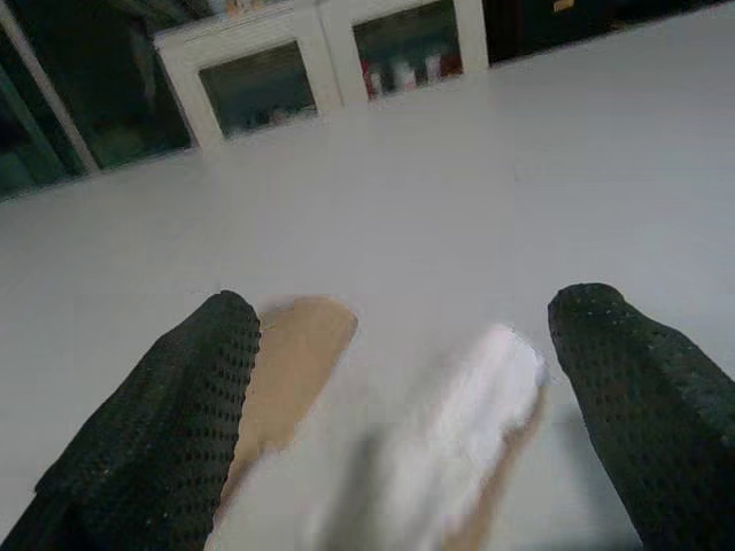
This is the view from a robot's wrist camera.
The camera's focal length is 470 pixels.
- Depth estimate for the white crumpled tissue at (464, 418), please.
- 153 mm
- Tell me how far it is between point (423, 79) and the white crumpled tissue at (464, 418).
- 1053 mm
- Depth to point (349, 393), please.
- 198 mm
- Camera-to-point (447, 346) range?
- 206 mm
